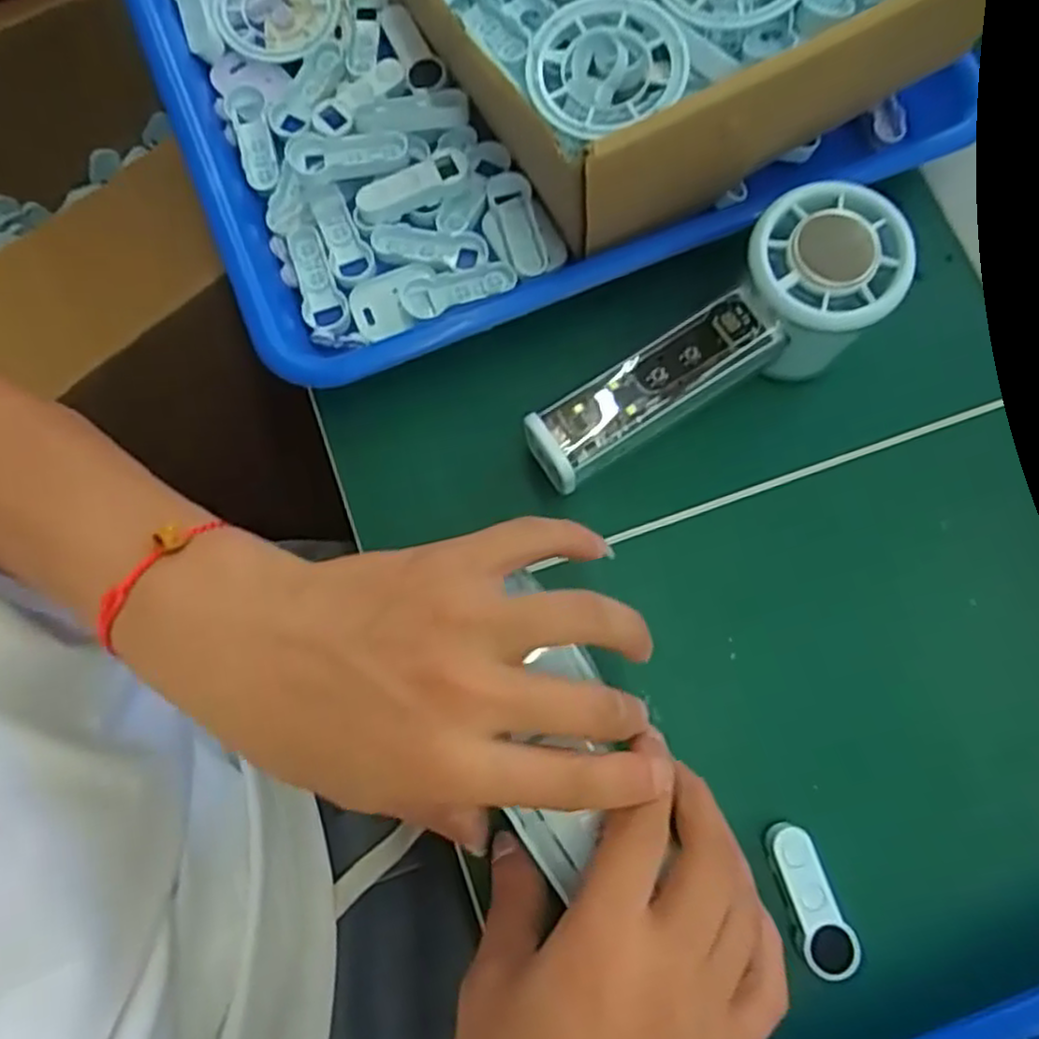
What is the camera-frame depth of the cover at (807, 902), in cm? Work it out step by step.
Edge pixels: (772, 824), (845, 980)
Actual size parallel to the image plane ≈ 6.1 cm
Apparent size = √((845 - 772)² + (980 - 824)²) = 172 px
Focal length ≈ 730 px
Depth = focal length × actual size / apparent size = 730 × 6.1 / 172 = 25.9 cm
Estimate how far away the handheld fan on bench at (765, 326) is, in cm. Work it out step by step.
Edge pixels: (555, 489), (896, 205)
Actual size parallel to the image plane ≈ 17.5 cm
Apparent size = √((896 - 555)² + (489 - 205)²) = 444 px
Depth = focal length × actual size / apparent size = 730 × 17.5 / 444 = 28.8 cm
